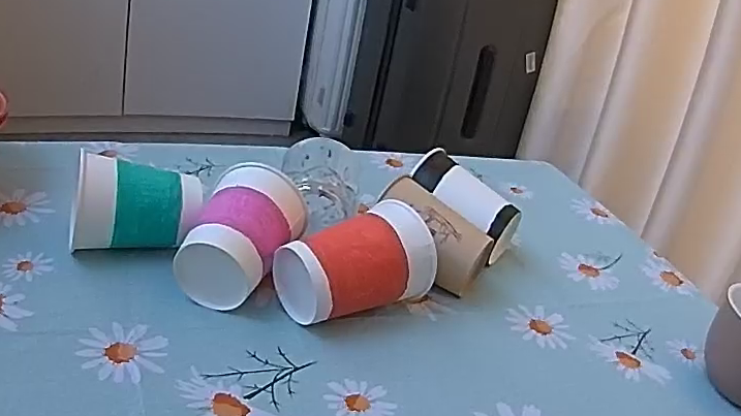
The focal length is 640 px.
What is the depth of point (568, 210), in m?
0.66
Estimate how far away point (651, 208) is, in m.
1.12
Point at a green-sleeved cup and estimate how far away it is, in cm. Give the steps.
Location: (123, 201)
Opposite edges: (132, 247), (143, 165)
Size in the image = √((143 − 132)² + (247 − 165)²) = 83 px
True size ≈ 5.8 cm
Depth = focal length × true size ÷ size in the image = 640 × 5.8 ÷ 83 = 44.7 cm
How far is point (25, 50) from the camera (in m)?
1.55
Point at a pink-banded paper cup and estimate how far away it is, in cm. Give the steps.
Location: (249, 216)
Opposite edges: (186, 294), (285, 176)
Size in the image = √((285 − 186)² + (294 − 176)²) = 154 px
True size ≈ 10.8 cm
Depth = focal length × true size ÷ size in the image = 640 × 10.8 ÷ 154 = 44.9 cm
